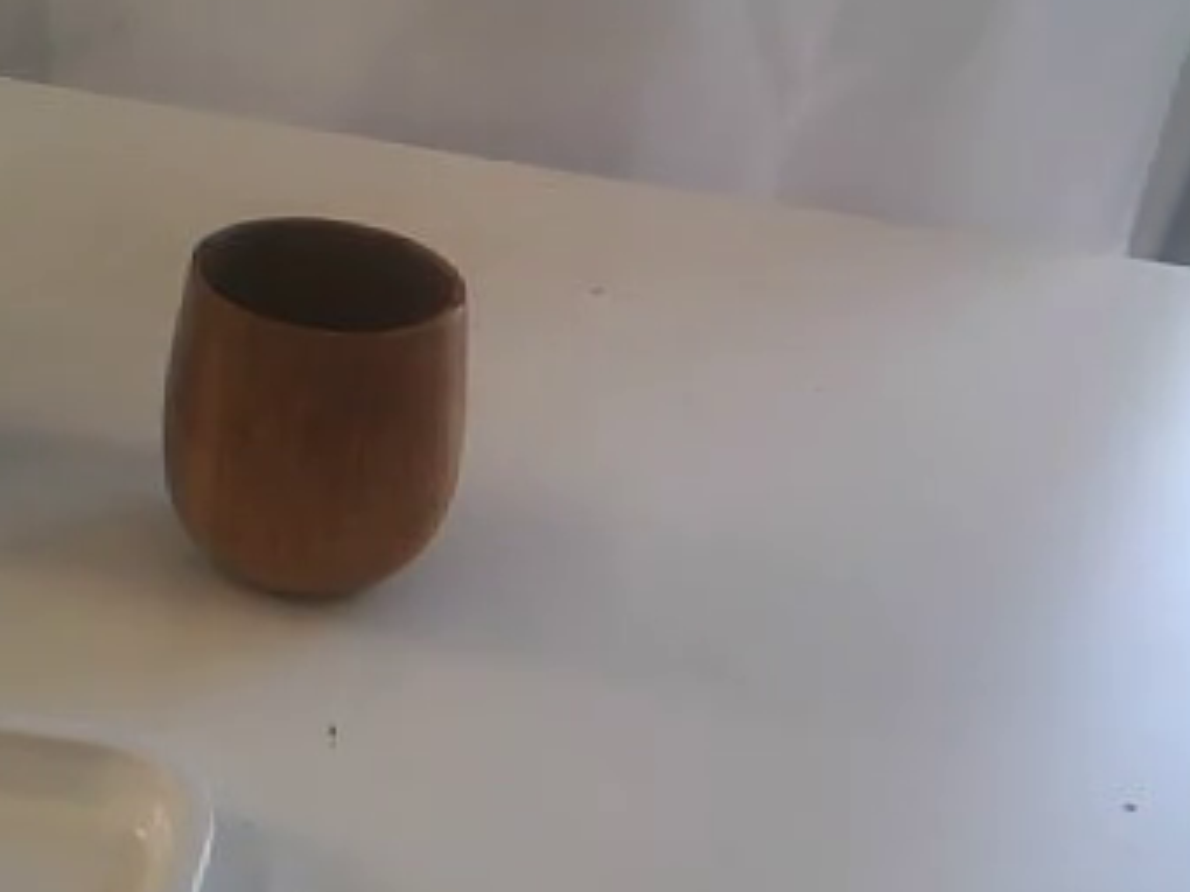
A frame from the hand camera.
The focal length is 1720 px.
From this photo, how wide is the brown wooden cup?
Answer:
A grasp on the brown wooden cup requires a jaw opening of about 7.2 centimeters.
